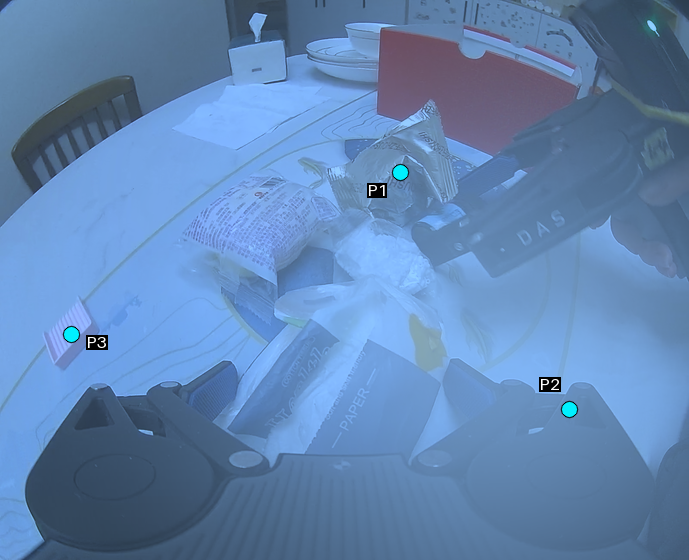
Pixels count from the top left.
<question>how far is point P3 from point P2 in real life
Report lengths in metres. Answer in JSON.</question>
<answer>{"value_m": 0.256}</answer>
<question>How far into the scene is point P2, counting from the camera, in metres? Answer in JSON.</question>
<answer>{"value_m": 0.068}</answer>
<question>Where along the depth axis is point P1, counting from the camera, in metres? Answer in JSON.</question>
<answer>{"value_m": 0.184}</answer>
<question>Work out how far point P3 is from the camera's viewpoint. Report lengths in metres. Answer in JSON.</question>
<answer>{"value_m": 0.156}</answer>
